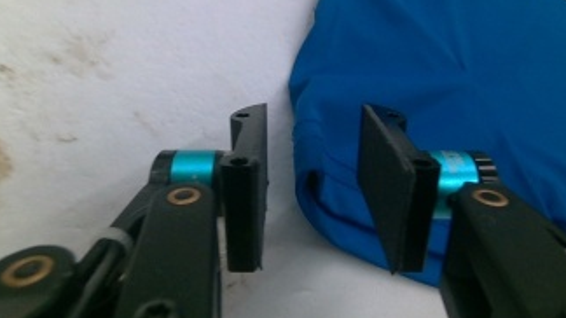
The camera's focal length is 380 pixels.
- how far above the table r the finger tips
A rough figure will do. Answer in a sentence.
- I'd estimate 3 centimetres.
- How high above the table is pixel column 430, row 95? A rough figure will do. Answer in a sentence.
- Its height is 0 centimetres.
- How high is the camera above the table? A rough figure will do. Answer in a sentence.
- It's 11 centimetres up.
